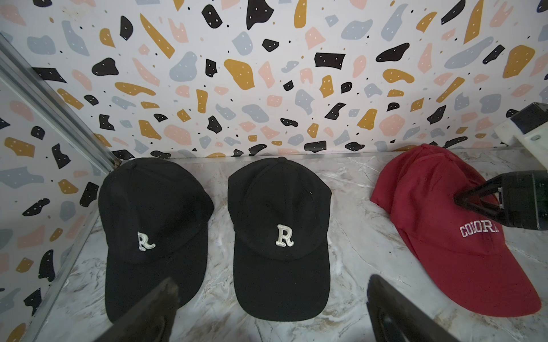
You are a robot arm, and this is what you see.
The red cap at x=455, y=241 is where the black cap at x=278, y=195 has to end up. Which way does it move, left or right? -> right
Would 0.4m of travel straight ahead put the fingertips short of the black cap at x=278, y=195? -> no
